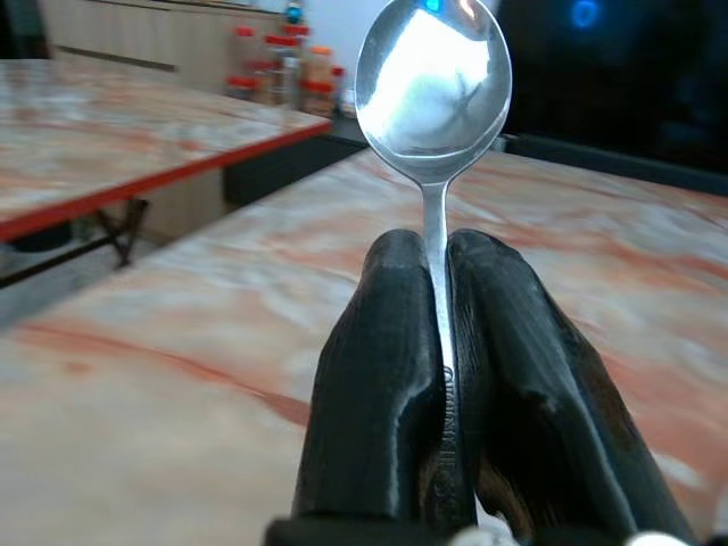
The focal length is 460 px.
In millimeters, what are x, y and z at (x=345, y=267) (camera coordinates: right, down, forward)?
(-14, 0, 362)

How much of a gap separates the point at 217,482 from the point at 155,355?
9.3 centimetres

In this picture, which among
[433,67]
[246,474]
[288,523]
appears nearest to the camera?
[288,523]

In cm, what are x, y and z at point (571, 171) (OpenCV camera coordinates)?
(35.4, -16.6, 78.2)

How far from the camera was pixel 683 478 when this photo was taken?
21.6 cm

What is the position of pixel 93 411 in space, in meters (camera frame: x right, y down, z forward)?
(-0.126, 0.067, 0.215)

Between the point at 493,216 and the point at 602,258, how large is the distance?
0.118m

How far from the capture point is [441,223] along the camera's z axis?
4.28 inches

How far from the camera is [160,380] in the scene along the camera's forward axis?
236 mm

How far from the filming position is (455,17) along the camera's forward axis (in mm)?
116

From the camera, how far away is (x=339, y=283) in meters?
0.340

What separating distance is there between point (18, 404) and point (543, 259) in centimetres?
38.7

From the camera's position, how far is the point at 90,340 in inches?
10.13

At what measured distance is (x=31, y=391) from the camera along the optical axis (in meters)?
0.221

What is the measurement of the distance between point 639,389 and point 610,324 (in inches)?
2.71

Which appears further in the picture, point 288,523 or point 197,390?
point 197,390

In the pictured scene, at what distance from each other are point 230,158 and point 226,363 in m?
0.440

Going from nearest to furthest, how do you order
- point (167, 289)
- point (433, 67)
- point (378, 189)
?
point (433, 67), point (167, 289), point (378, 189)

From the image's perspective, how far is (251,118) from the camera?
811mm

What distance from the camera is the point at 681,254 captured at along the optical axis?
0.468 m

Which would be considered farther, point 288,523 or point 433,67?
point 433,67

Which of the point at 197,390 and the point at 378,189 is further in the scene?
the point at 378,189

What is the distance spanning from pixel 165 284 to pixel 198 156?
319 mm
